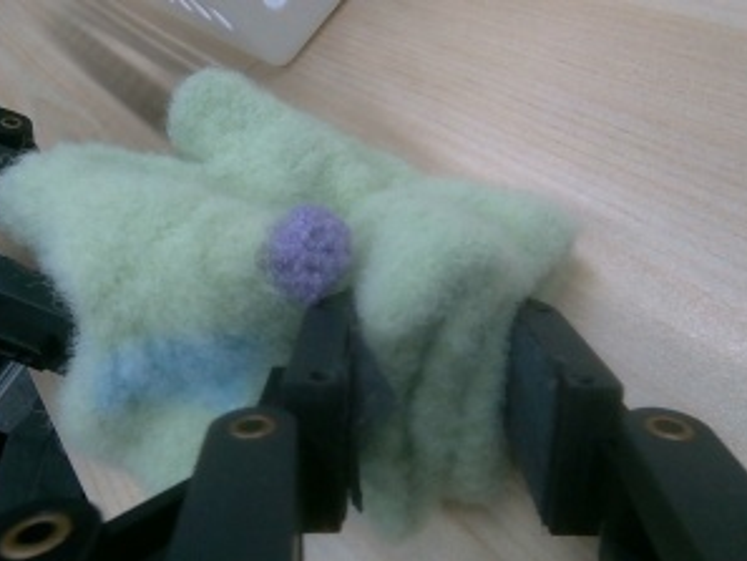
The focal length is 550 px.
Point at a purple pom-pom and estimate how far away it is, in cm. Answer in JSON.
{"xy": [308, 245], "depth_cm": 9.2}
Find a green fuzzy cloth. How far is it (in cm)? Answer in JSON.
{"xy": [142, 225], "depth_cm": 11.4}
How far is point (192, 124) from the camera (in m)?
0.124
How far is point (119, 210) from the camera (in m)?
0.106
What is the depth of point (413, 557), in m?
0.109
